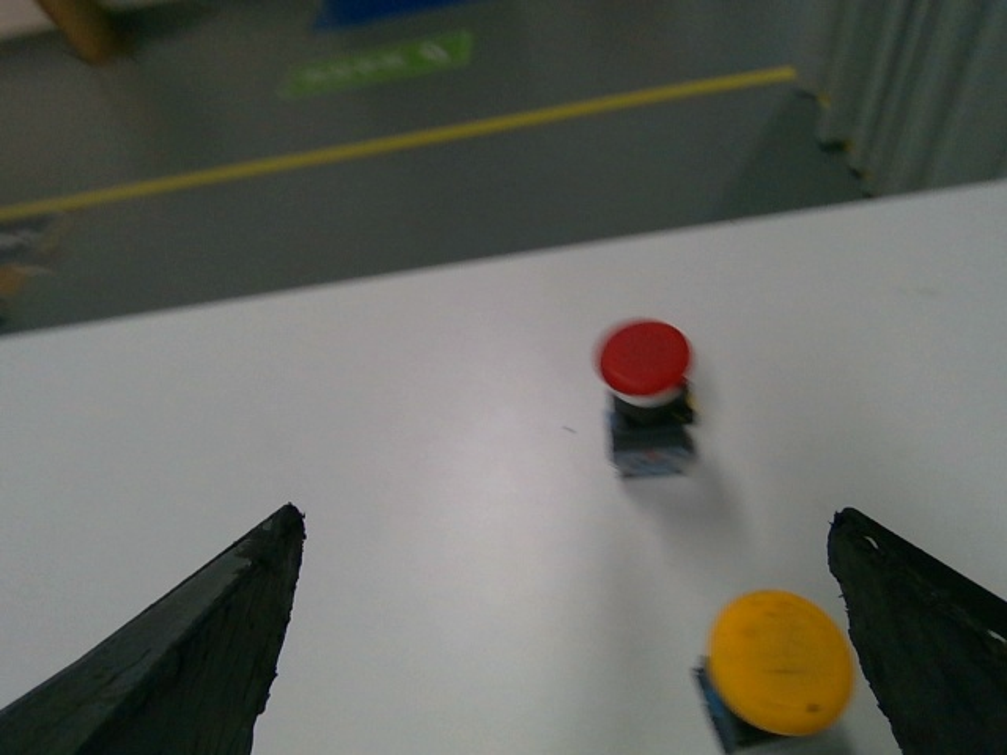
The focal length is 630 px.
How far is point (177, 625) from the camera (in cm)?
7.1
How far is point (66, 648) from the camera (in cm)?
35.4
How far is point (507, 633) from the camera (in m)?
0.292
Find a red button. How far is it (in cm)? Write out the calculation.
Position in the image: (645, 354)
Edges: (598, 358), (689, 358)
Size in pixels = 689 - 598 = 91 px
True size ≈ 3.9 cm
Distance = focal length · true size / size in pixels = 630 · 3.9 / 91 = 27.0 cm
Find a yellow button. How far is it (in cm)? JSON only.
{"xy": [781, 659], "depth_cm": 18.4}
